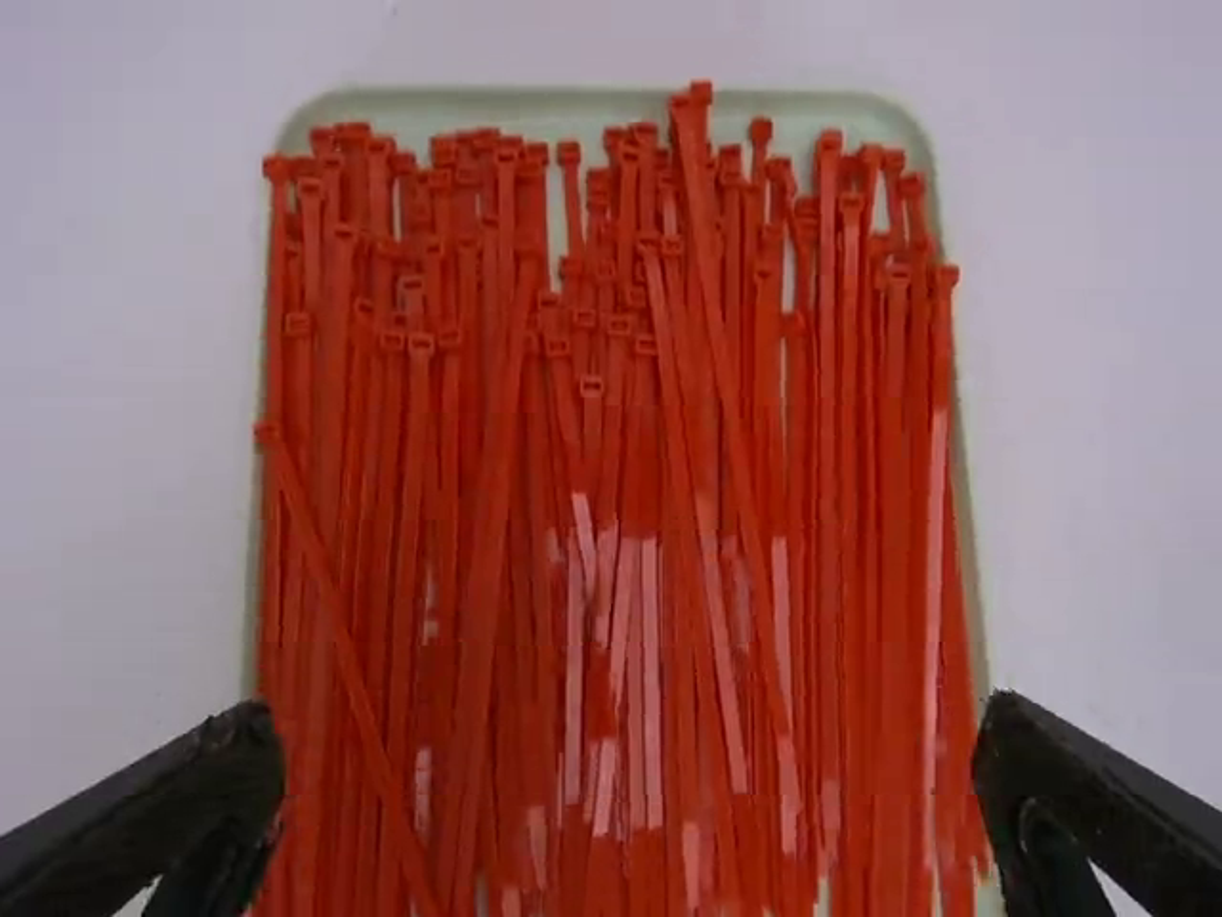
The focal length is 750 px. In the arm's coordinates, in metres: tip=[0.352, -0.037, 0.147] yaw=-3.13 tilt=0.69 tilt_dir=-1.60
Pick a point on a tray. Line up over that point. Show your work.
Tray: pixel (571, 100)
Where the gripper would land: (616, 674)
Gap right in the picture ≈ -0.018 m
Gap up in the picture ≈ 0.228 m
Picture right, in the arm's axes = (cos(yaw), sin(yaw)) = (cos(-3.13), sin(-3.13)) = (-1.000, -0.012)
Picture up, in the arm's axes = (-sin(yaw), cos(yaw)) = (0.012, -1.000)
Move = gap right × picture right + gap up × picture up = -0.018 × (-1.000, -0.012) + 0.228 × (0.012, -1.000) = (0.021, -0.228) m
Goal = tip + move = (0.352, -0.037) + (0.021, -0.228) = (0.373, -0.265) m
Length of the move = √(0.021² + (-0.228)²) = 0.229 m
Already lined up (within 0.02 m)? 0.229 ≥ 0.02, so no
